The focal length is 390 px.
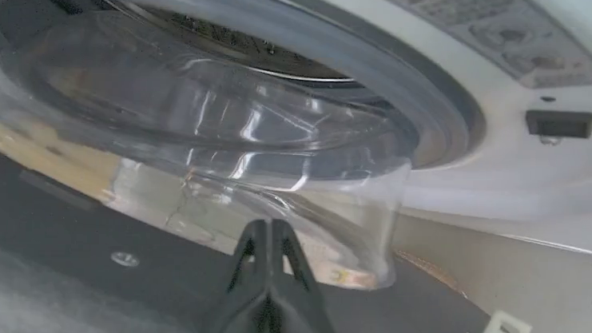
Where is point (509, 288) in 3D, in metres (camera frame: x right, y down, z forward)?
(0.300, 0.173, 0.566)

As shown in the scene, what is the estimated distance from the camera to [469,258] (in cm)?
60.3

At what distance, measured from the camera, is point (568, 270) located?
1.755ft

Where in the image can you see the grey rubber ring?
(310, 45)

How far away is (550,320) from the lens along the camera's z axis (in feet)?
1.737

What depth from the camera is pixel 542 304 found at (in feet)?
1.768

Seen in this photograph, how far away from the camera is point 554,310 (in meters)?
0.531

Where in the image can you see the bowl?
(198, 148)

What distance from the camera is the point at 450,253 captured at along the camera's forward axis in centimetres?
61.9

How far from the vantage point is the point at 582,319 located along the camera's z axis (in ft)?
1.678

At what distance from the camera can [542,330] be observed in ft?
1.738

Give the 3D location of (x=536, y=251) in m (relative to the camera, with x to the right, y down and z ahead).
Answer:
(0.330, 0.119, 0.560)
